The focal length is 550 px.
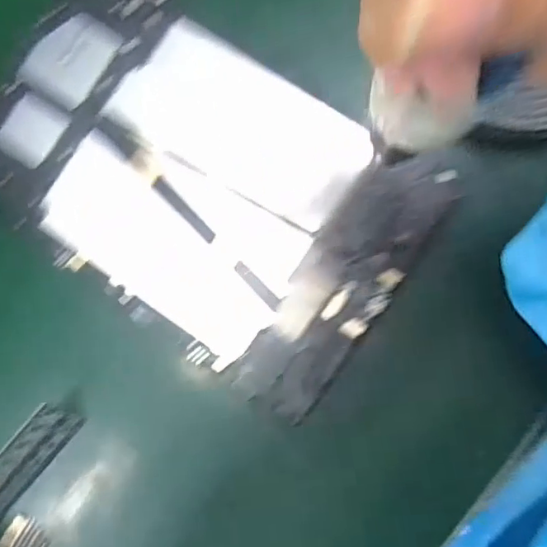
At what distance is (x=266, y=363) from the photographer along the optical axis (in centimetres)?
27.8

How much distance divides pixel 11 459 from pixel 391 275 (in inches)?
8.55

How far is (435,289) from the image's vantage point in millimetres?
331

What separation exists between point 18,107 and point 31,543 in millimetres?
243

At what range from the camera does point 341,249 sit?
0.282 metres

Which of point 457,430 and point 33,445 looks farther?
point 457,430

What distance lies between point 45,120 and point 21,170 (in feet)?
0.100

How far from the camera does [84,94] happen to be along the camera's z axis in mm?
295

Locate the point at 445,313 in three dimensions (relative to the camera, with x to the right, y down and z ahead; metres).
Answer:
(0.100, 0.024, 0.331)

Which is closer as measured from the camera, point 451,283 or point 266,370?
point 266,370

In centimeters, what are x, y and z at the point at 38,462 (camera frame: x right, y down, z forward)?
(-12.8, 10.3, 28.4)

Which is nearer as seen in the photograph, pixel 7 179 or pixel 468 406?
pixel 7 179

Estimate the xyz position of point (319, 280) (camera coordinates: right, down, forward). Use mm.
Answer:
(23, 4, 281)

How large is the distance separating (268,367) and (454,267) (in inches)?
4.98

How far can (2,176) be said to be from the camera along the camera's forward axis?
0.292m

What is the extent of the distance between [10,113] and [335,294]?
0.203m

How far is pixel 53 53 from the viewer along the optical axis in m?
0.297

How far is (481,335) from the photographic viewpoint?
324 millimetres

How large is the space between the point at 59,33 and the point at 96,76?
3.3 cm

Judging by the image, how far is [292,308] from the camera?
0.279 metres

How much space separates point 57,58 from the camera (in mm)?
297
